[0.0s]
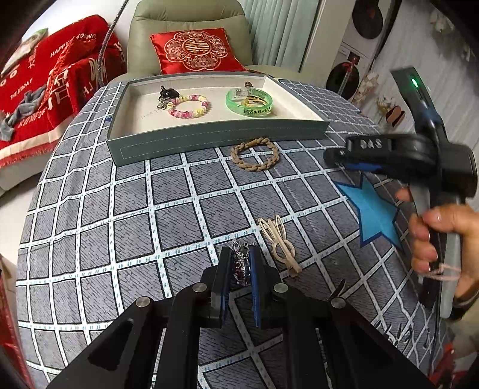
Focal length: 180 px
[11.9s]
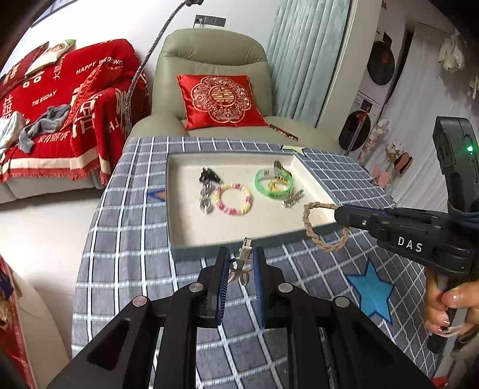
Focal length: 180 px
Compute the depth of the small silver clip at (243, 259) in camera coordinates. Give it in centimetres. 13.4 cm
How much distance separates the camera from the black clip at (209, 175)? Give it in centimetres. 32.3 cm
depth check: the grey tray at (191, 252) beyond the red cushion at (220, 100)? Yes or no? No
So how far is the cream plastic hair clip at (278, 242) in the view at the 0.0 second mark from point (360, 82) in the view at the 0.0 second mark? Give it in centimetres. 221.8 cm
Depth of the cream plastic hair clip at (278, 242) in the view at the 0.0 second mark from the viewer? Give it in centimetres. 14.4 cm
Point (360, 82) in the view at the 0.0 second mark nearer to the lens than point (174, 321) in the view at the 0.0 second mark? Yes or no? No
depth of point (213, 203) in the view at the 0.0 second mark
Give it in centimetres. 15.7 cm
